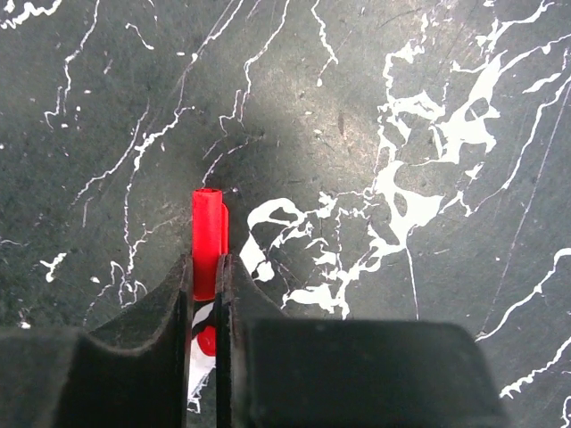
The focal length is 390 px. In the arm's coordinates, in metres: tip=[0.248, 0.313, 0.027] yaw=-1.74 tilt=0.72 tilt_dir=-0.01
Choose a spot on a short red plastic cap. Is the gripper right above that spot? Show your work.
Short red plastic cap: pixel (208, 218)
Where the gripper would land: (212, 255)
Gap right in the image ~ 0.001 m
Gap up in the image ~ 0.018 m
Image right, in the arm's axes = (cos(yaw), sin(yaw)) = (cos(-1.74), sin(-1.74)) = (-0.168, -0.986)
Image up, in the arm's axes = (-sin(yaw), cos(yaw)) = (0.986, -0.168)
Move = gap right * image right + gap up * image up = 0.001 * (-0.168, -0.986) + 0.018 * (0.986, -0.168) = (0.018, -0.004) m
Goal = tip + move = (0.248, 0.313) + (0.018, -0.004) = (0.266, 0.309) m
Length of the move = sqrt(0.018**2 + (-0.004)**2) = 0.018 m
Lined up (within 0.02 m)? 0.018 < 0.02, so yes
